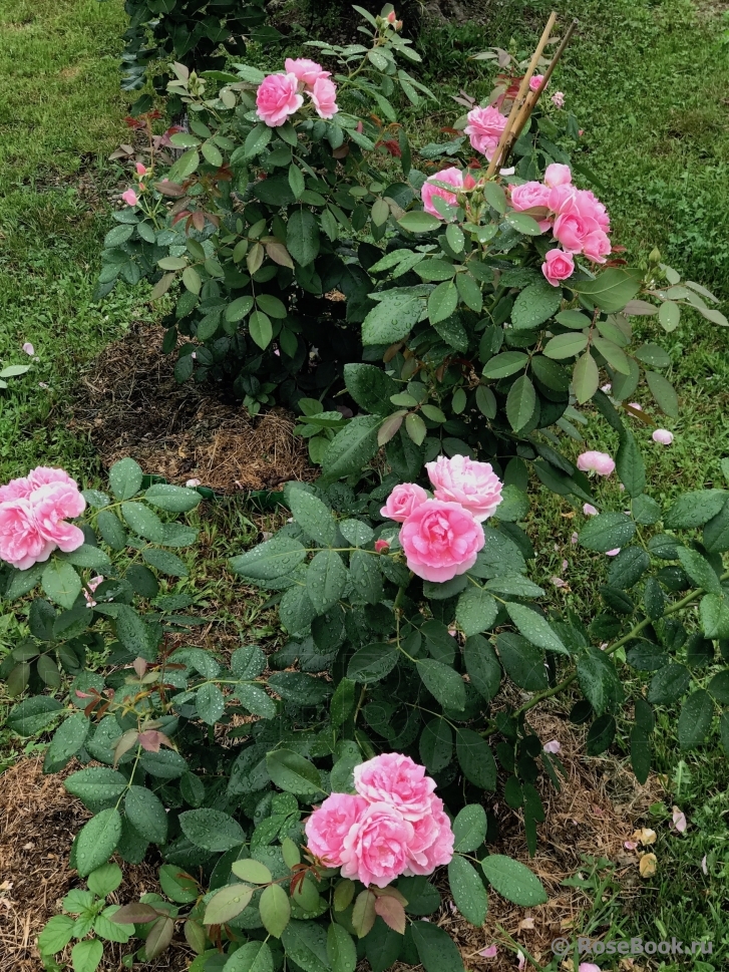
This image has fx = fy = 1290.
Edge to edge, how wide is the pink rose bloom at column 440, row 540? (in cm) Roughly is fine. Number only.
8

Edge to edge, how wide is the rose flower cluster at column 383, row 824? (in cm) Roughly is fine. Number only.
12

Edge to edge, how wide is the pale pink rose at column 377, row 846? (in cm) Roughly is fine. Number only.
7

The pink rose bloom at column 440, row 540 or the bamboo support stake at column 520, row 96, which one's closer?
pink rose bloom

